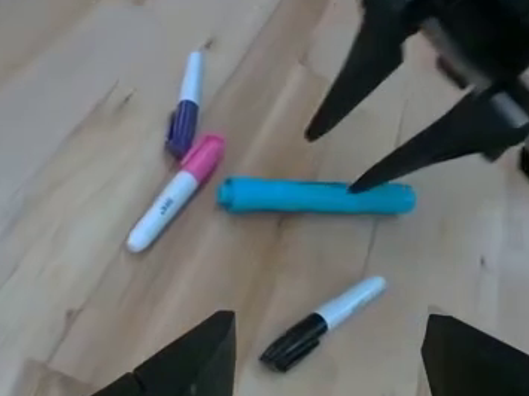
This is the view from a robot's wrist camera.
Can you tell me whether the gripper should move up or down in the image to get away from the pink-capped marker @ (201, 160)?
Down.
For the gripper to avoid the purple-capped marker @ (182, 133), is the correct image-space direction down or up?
Down.
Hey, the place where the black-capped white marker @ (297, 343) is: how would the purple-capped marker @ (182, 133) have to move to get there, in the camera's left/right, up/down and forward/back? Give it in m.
0.063 m right, 0.109 m down, 0.042 m back.
